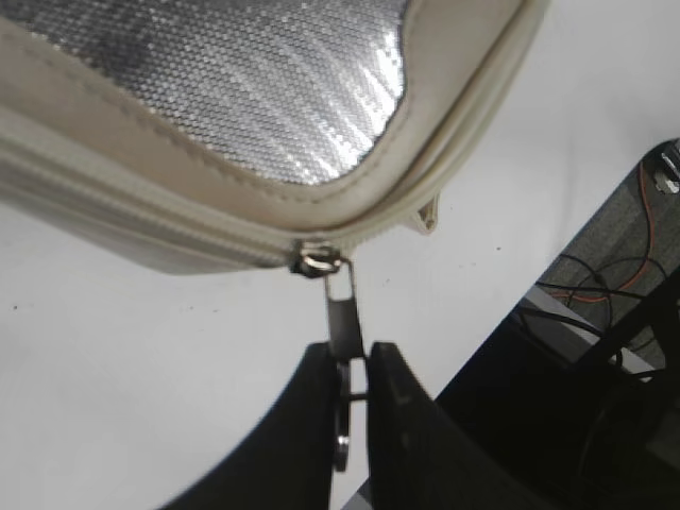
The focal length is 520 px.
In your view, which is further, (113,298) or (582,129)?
(582,129)

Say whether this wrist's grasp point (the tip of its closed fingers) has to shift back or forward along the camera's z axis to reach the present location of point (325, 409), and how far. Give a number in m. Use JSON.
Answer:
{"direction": "back", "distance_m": 0.031}

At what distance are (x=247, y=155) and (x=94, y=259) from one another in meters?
0.080

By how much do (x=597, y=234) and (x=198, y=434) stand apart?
3.402 ft

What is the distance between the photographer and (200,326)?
0.818 feet

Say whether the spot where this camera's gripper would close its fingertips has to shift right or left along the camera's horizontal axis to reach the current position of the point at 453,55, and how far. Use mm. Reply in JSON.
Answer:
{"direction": "right", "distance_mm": 54}

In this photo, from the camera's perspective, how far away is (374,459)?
0.100m

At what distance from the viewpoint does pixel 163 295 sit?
9.48 inches

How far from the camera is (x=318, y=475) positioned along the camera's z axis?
0.071m

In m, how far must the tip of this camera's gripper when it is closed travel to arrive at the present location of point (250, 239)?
0.123

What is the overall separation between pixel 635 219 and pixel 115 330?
115.9cm

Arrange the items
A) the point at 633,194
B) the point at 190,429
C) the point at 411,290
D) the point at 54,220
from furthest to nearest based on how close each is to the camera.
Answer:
the point at 633,194 > the point at 411,290 > the point at 190,429 > the point at 54,220

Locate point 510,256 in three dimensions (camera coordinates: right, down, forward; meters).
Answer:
(0.103, 0.011, 0.316)

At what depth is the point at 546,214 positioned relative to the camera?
323 mm

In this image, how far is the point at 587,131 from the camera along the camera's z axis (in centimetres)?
32.5

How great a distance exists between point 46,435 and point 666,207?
1.270 meters

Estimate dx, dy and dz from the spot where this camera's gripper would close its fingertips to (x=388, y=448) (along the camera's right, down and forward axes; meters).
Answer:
(0.005, -0.002, -0.038)

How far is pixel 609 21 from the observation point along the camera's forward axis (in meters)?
0.319

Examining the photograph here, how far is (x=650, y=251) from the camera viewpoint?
3.814 feet

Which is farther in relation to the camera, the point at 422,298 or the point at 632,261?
the point at 632,261

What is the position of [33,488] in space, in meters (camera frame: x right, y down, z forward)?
(-0.135, 0.110, 0.231)

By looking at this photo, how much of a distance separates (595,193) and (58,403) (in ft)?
1.049

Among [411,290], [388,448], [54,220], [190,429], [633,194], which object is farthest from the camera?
[633,194]

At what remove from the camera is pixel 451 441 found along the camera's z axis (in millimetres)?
79

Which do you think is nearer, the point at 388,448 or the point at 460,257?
the point at 388,448

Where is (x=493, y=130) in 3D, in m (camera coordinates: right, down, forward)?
(0.087, -0.061, 0.298)

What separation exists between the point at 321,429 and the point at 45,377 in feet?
0.631
